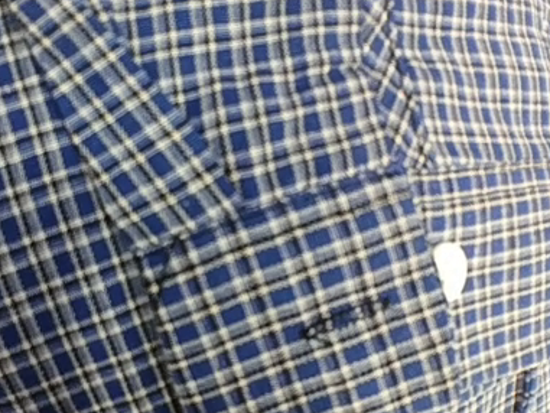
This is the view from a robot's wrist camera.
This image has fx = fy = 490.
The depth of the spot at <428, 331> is 3.7 inches.
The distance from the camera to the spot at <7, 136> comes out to 3.1 inches.
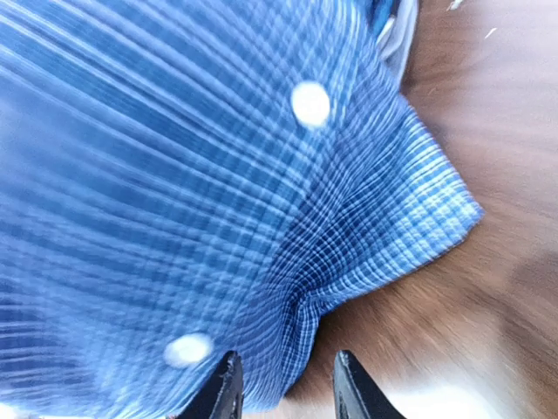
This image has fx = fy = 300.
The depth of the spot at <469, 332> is 4.4 inches.
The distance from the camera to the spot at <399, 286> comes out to 6.2 inches.
